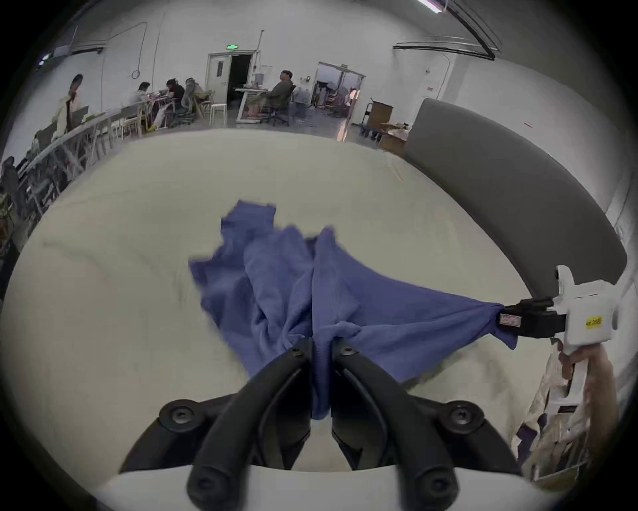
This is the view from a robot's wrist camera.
> Please tell me the depth of the surface at (186, 130) as seen from the camera. I need it in meters. Tell me briefly.
It's 2.474 m away.
> So how far away from us is the surface at (193, 322) in this picture? I need it in meters. Tell me briefly.
It's roughly 0.191 m from the lens.
> Which object, the surface at (433, 126) or the surface at (373, 301), has more distance to the camera? Tell me briefly.
It would be the surface at (433, 126).
> The surface at (230, 196) is it farther from camera than the surface at (364, 105)?
Nope
> Now find how far the surface at (373, 301) is from the surface at (433, 126). I need it in meters. Tell me briefly.
Just about 1.256 m.
> Report the depth value at the surface at (462, 214). I need it in meters. Tell me briefly.
It's roughly 0.703 m from the lens.
> Please compute the straight-line distance between the surface at (364, 105) and the surface at (186, 130). I need it in meters. Tell me briefly.
Somewhere around 5.944 m.
